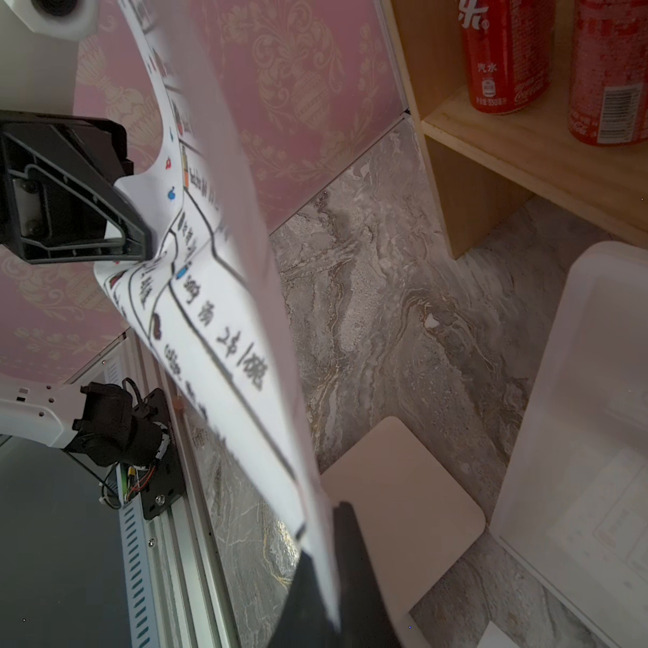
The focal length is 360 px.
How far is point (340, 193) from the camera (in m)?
0.709
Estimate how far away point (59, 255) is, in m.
0.190
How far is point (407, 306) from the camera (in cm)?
52.1
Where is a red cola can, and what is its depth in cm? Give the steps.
Pixel: (509, 28)
Endpoints: (465, 56), (551, 56)
Span in pixels = 551 - 465 = 86 px
Actual span ≈ 6.4 cm
Distance from the camera = focal length · actual span / span in pixels = 360 · 6.4 / 86 = 26.8 cm
